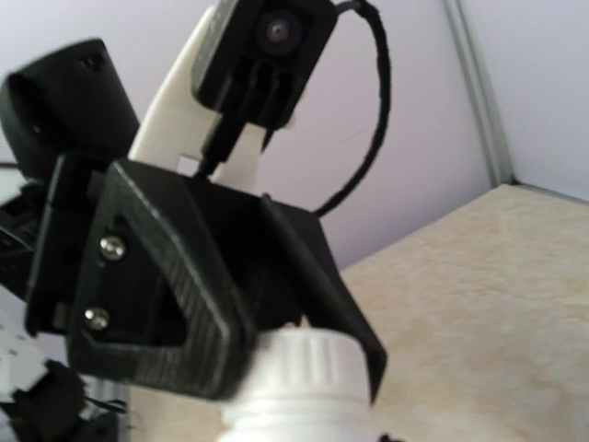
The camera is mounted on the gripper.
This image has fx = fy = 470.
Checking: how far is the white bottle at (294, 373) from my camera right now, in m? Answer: 0.081 m
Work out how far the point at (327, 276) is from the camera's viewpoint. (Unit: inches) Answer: 4.9 in
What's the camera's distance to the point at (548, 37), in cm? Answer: 59.1 cm
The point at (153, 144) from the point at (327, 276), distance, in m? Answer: 0.074 m
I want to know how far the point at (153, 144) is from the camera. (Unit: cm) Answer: 15.2 cm
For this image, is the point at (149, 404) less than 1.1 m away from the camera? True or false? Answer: true
